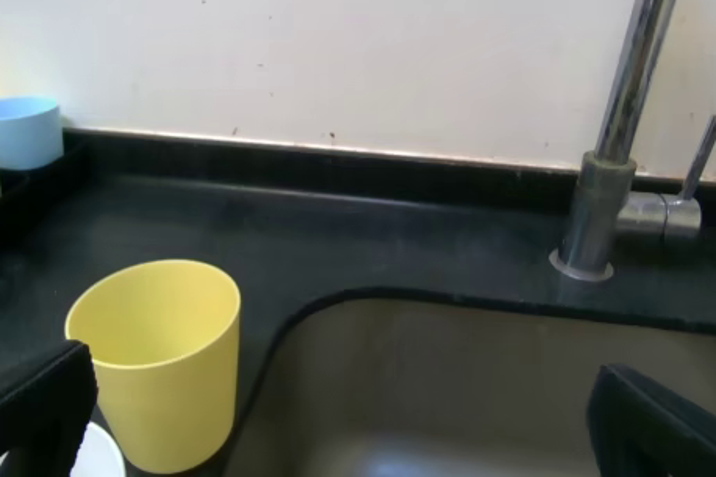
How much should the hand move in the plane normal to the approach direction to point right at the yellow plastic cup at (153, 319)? 101 millimeters to the left, 106 millimeters down
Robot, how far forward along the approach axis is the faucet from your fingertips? Approximately 256 millimeters
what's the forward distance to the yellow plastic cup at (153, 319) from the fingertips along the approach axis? Approximately 135 millimeters
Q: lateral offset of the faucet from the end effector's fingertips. 192 millimeters to the right
